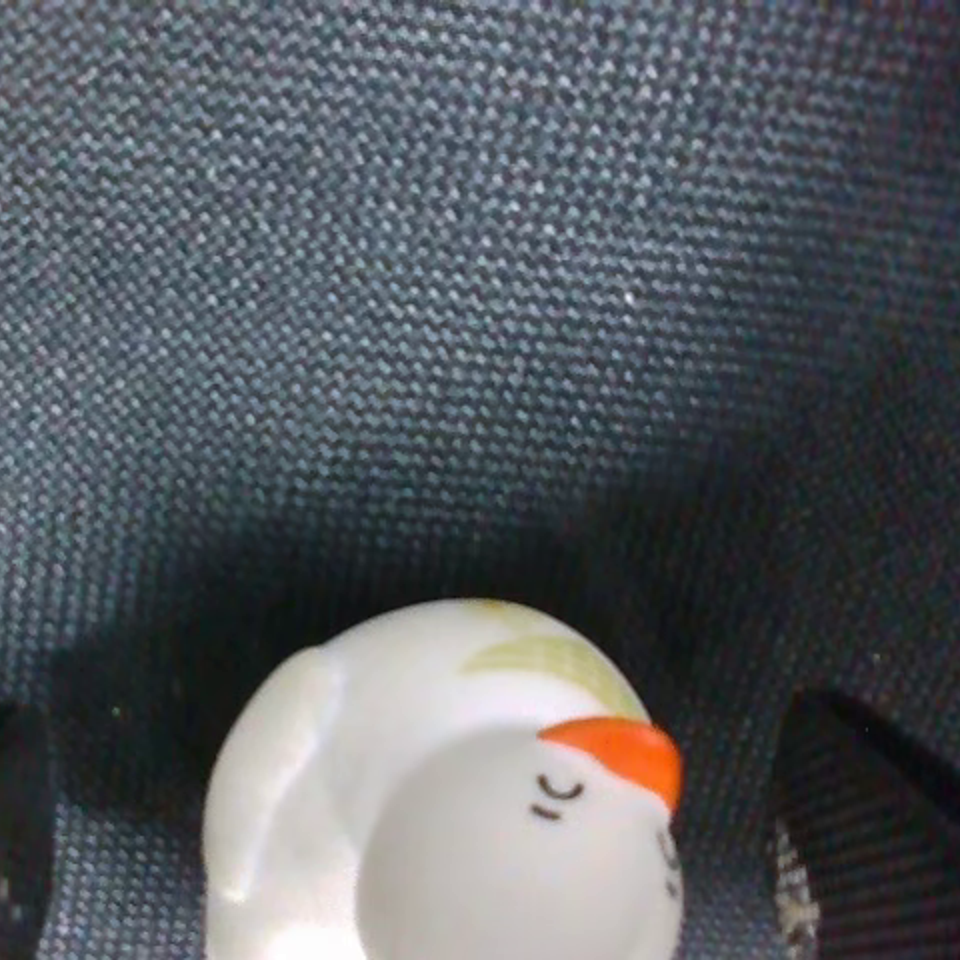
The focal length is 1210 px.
(1) Fingertips to the white duck toy at pixel x=429, y=801, what's the distance?
Solution: 2 cm
